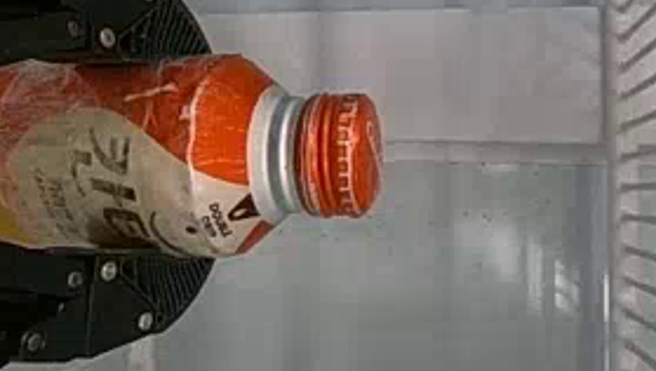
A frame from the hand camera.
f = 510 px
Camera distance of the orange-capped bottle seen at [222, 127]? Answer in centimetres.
13.0
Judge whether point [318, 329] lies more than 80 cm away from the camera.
no
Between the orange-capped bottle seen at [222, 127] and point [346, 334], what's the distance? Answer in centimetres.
22.9
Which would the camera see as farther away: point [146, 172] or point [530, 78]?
point [530, 78]
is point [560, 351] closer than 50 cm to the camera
yes
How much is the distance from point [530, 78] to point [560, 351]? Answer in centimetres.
16.4
